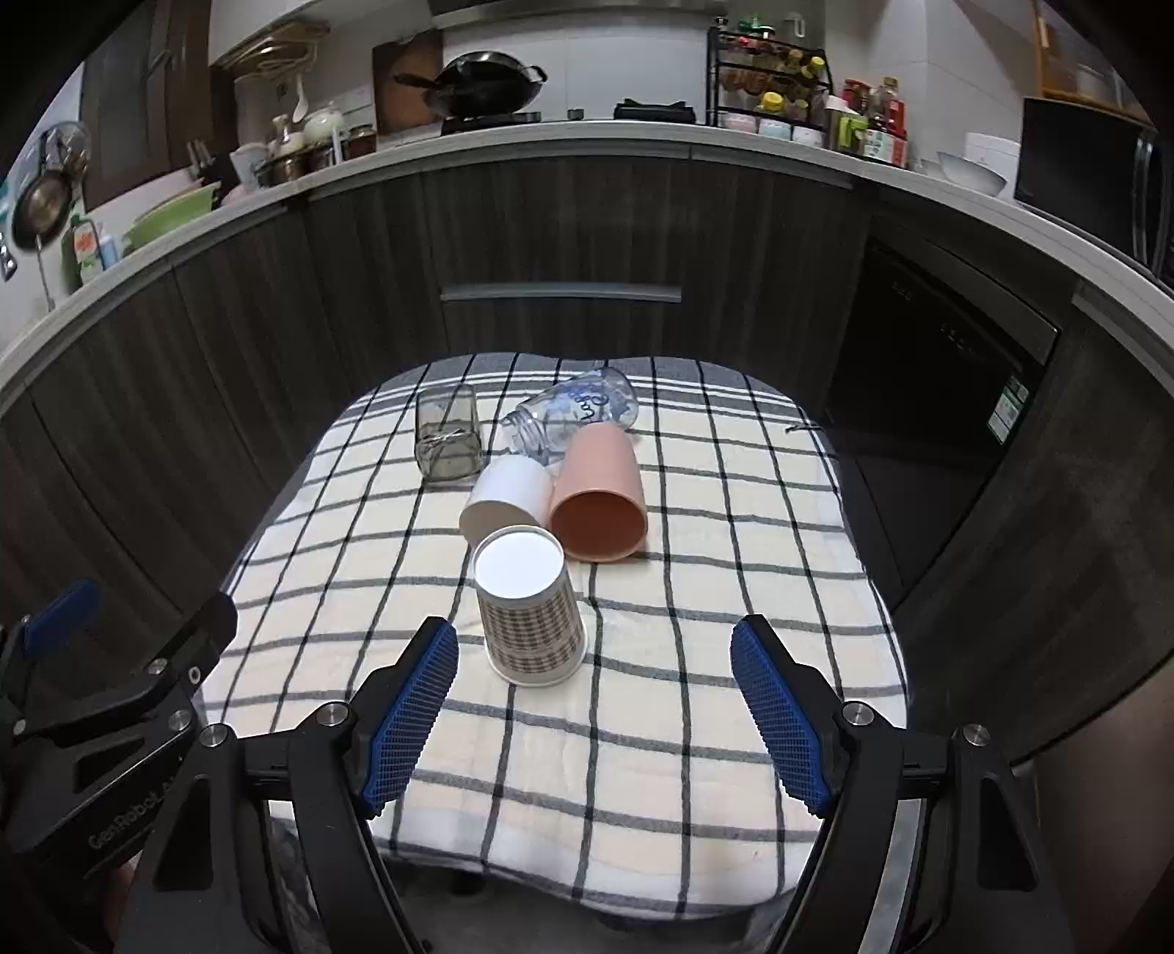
> What depth direction, closer to the camera or farther from it, takes the paper cup seen at column 536, row 641 to the dishwasher?
Options: farther | closer
farther
> The dishwasher doesn't move. Which way, right or left, does the paper cup seen at column 536, row 641 need to travel in the image to reach it?
Options: left | right
right
> Taking the cloth seen at column 625, row 789 as the reference, is the dishwasher farther or closer from the camera's point of view?
Options: closer | farther
farther
> From the viewpoint of the camera, is the dishwasher to the right or left of the cloth seen at column 625, row 789?
Options: left | right
right
> Would a 1 inch gap between the fingers be too small for the paper cup seen at column 536, row 641?
Options: No | Yes
Yes
